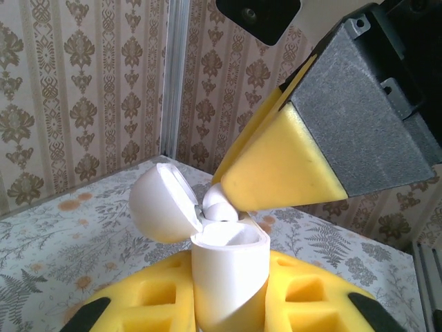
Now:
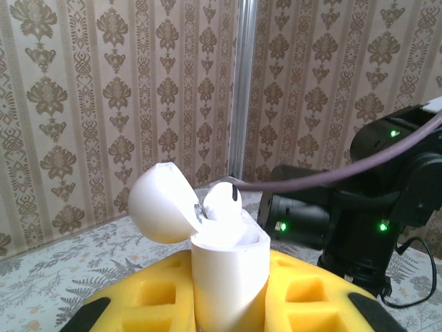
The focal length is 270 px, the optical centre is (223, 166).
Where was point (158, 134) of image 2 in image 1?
[69, 105]
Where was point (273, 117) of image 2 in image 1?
[211, 90]
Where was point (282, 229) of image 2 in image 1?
hidden
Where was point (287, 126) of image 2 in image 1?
[226, 101]
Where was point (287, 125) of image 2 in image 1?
[226, 100]
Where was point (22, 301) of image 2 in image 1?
out of view
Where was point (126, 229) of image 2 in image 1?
[25, 229]
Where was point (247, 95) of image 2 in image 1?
[182, 63]
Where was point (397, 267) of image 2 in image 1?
[333, 250]
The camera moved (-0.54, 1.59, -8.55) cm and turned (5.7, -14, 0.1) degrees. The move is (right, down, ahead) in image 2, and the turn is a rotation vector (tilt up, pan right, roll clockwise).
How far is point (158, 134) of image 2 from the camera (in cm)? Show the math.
Same point in image 1: (69, 105)
Lens distortion: small
Without the rotation = (69, 105) rotated by (-5.7, 14, -0.1) degrees = (149, 137)
Disparity in x = 149 - 158 = -9 px, too small to triangulate
Estimated depth: about 72.9 cm
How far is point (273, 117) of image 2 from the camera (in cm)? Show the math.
Same point in image 1: (211, 90)
Lens distortion: small
Without the rotation = (211, 90) rotated by (-5.7, 14, -0.1) degrees = (277, 117)
Disparity in x = 277 - 273 = 4 px, too small to triangulate
Estimated depth: about 86.1 cm
